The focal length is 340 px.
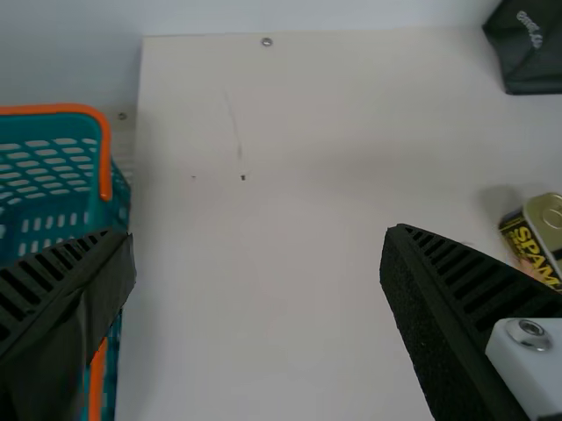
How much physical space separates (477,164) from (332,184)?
0.597 ft

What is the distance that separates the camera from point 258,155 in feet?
1.353

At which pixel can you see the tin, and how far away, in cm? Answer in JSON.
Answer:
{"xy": [543, 238], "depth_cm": 33.0}

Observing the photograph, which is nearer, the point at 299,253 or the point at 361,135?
the point at 299,253

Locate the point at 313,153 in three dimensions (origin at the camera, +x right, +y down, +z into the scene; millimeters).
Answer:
(40, -62, 415)

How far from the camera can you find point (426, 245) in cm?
9.9

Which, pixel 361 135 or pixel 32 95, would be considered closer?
pixel 361 135

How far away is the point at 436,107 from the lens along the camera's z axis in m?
0.444

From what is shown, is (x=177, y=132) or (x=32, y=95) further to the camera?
(x=32, y=95)

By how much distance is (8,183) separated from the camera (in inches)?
17.53

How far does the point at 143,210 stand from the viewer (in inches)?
15.13

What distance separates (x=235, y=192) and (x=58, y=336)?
12.85 inches

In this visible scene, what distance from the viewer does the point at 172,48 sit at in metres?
0.469

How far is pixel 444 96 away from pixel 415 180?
13.5cm

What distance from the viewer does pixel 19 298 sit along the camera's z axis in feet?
0.249

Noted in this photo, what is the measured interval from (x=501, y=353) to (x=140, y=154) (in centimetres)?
41.5

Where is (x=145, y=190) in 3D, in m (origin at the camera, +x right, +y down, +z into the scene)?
(-0.156, -0.017, 0.393)

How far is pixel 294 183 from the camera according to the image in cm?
40.0
